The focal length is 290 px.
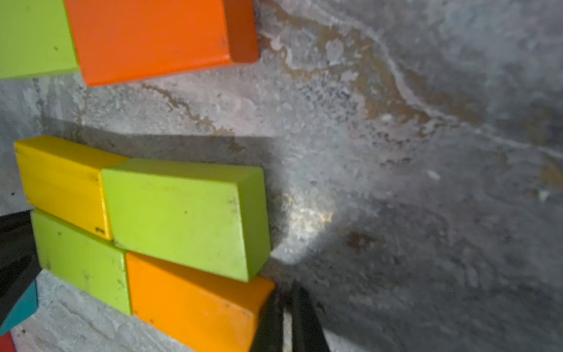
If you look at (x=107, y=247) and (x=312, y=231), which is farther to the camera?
(x=107, y=247)

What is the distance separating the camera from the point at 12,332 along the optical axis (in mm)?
221

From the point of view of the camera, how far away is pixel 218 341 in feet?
0.31

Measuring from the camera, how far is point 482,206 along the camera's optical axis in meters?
0.07

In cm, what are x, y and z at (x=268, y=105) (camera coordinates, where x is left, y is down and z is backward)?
(0.4, -1.9, -8.0)

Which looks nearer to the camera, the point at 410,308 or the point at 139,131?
the point at 410,308

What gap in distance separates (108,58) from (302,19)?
5.7cm

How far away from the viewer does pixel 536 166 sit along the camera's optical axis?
5.8 centimetres

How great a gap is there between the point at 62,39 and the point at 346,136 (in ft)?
0.31

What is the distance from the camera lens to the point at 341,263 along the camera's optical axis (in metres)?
0.09

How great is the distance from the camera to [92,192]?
0.10 m

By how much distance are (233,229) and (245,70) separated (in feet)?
0.14

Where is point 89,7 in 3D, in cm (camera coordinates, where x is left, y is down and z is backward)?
(5.5, -4.5, -7.9)

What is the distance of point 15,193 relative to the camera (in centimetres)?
15.9

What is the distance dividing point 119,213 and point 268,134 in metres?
0.06

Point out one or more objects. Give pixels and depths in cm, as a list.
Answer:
- dark orange brick [155,4]: 6.9 cm
- light orange brick [196,314]: 9.6 cm

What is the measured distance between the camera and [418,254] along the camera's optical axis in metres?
0.08
